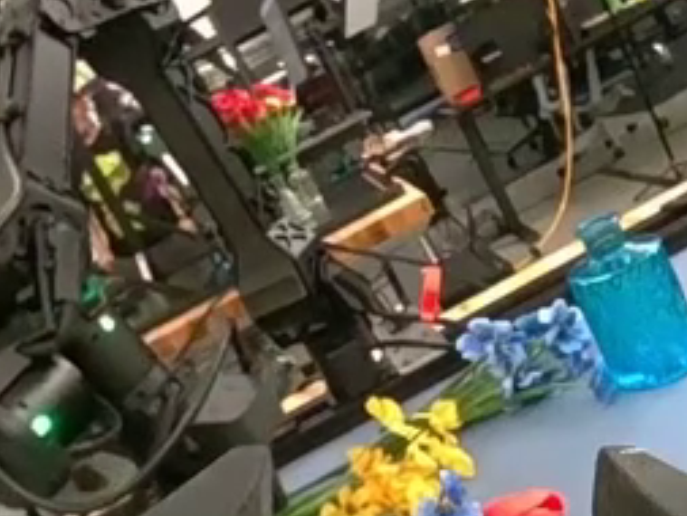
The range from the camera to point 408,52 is 175.0 inches.
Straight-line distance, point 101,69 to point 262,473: 24.8 inches.
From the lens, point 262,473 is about 3.8 inches away.
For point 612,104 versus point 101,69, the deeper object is point 612,104.
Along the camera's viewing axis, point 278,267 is 28.1 inches out.
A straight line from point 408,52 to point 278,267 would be 152.8 inches long.
